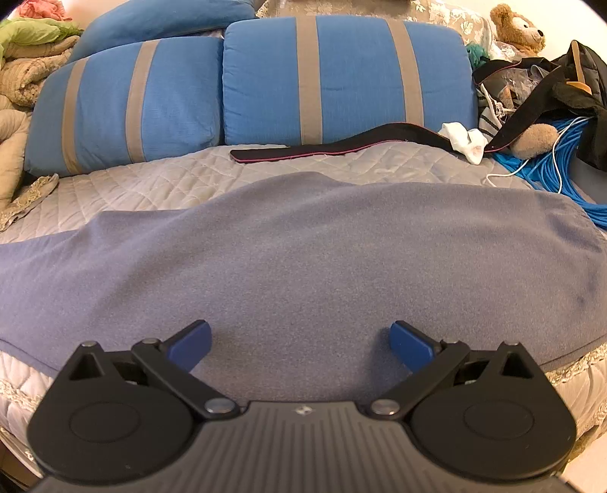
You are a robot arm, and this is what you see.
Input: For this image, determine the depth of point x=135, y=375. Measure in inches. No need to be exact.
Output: Its depth is about 3 in.
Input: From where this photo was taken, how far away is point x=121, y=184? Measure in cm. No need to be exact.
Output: 43 cm or so.
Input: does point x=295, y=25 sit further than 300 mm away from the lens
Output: yes
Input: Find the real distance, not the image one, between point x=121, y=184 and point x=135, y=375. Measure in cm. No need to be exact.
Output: It comes to 48 cm.
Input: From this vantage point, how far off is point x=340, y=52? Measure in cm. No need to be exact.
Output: Close to 48 cm.
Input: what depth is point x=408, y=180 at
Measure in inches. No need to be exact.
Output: Point x=408, y=180 sits about 14 in away.
